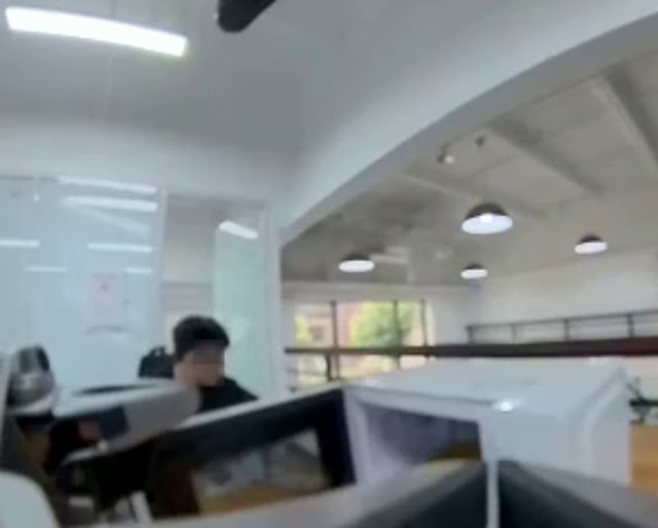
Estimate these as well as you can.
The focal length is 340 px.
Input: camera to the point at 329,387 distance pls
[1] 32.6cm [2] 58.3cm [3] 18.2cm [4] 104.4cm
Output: 2
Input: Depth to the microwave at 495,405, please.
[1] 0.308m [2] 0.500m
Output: 1
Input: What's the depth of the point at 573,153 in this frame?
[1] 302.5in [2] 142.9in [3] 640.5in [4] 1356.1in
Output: 2
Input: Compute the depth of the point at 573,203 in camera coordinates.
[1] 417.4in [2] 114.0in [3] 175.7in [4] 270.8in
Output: 3
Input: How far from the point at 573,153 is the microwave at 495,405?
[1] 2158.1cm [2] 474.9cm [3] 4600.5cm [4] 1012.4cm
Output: 2
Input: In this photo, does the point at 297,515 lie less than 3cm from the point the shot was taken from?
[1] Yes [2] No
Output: 2
